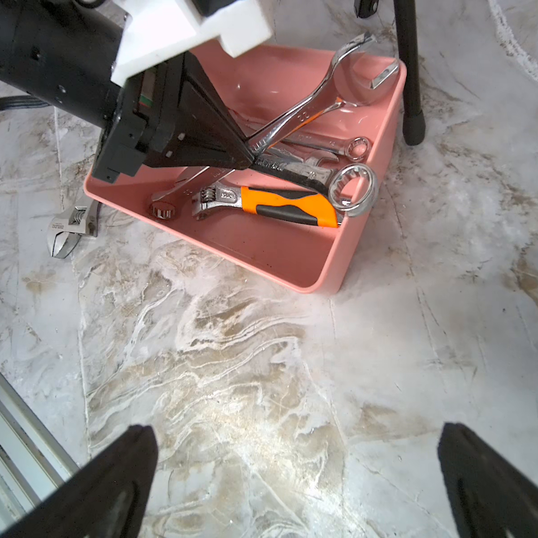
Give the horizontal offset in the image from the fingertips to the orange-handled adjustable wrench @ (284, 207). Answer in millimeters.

Left by 16 mm

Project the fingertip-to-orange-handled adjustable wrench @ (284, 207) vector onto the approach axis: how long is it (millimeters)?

Approx. 204 mm

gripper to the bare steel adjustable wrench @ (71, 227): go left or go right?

Left

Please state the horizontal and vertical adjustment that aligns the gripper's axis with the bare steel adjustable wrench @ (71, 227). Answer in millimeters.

Left by 277 mm and down by 34 mm

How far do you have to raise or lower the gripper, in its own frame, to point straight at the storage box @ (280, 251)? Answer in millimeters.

Down by 25 mm

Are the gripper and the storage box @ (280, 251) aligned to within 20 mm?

No

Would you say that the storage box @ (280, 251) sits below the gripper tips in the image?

No

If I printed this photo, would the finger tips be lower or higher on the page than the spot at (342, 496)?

Higher

